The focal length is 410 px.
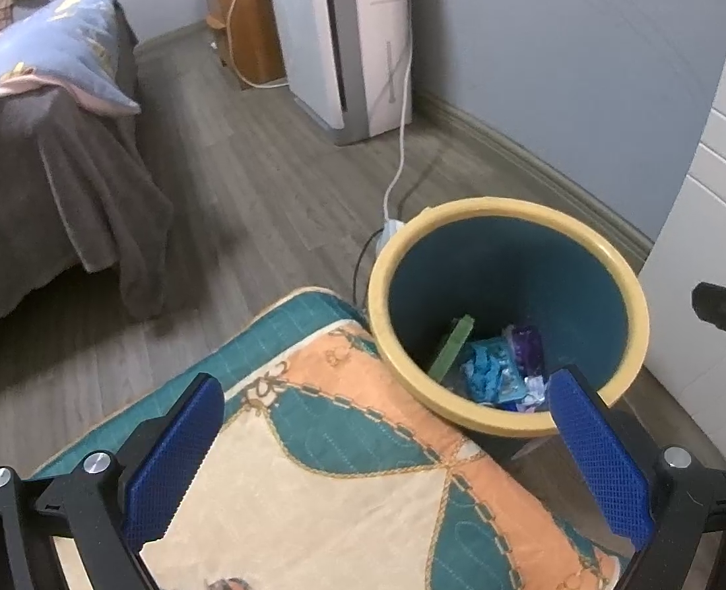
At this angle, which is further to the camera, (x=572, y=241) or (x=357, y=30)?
(x=357, y=30)

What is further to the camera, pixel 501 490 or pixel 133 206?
pixel 133 206

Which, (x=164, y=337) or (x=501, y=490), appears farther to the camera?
(x=164, y=337)

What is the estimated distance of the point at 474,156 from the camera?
91.4 cm

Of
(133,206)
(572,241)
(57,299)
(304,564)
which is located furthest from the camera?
(57,299)

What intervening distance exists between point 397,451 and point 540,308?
0.947 ft

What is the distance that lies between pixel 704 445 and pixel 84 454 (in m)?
0.787

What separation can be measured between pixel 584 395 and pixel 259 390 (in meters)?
0.288

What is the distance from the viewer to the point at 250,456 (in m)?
0.301

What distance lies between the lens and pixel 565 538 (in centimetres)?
22.6

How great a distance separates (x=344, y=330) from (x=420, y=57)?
0.896 m

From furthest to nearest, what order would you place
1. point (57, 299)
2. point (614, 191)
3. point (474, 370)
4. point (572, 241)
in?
point (57, 299), point (614, 191), point (474, 370), point (572, 241)

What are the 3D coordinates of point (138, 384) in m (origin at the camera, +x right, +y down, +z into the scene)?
(-0.389, 0.161, 0.616)

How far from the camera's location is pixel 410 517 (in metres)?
0.257

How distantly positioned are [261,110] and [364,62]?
49.8 centimetres

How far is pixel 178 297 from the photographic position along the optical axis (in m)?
0.731

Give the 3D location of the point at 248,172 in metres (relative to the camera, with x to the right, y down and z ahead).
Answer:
(-0.296, -0.307, 0.975)

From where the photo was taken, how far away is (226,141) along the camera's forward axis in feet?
3.613

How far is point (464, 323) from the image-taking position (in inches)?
18.57

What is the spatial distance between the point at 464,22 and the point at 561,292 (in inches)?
26.45

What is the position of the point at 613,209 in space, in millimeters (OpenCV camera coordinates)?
(466, -152, 642)

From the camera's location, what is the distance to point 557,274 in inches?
16.69

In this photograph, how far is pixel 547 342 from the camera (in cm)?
48.8
